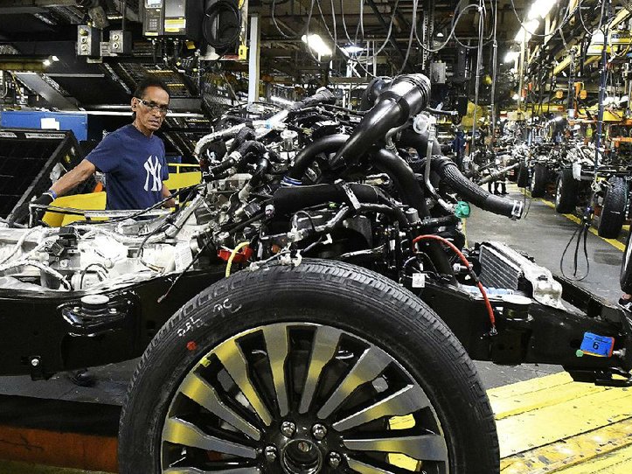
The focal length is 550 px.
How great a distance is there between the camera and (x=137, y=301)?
1983 millimetres

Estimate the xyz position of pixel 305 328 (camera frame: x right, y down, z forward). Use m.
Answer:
(-0.03, 0.26, 1.55)

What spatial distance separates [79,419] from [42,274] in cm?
73

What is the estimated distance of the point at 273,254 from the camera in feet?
5.87

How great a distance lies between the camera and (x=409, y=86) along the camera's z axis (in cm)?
211

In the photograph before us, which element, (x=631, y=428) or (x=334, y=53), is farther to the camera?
(x=334, y=53)

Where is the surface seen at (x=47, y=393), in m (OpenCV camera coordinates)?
(-1.60, 0.93, 3.26)

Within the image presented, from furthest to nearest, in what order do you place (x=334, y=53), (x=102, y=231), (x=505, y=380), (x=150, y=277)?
(x=334, y=53), (x=505, y=380), (x=102, y=231), (x=150, y=277)

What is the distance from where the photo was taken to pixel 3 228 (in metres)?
2.83

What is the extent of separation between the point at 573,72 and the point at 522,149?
5.90m

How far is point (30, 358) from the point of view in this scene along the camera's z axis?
1957 mm

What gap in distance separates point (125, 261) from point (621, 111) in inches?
392

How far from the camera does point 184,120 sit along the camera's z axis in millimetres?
7761

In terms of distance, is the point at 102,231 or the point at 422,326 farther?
the point at 102,231

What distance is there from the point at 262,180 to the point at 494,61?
3211mm

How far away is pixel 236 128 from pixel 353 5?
7.09 meters

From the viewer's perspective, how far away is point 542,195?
15.3 meters

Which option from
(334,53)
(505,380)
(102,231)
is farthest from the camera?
(334,53)

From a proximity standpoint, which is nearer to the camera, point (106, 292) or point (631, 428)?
point (106, 292)

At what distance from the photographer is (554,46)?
424 inches

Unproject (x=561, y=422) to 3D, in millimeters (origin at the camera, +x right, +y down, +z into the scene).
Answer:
(1345, 1017, 2999)

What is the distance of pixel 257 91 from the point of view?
799 cm

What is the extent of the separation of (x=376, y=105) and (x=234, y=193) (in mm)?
647
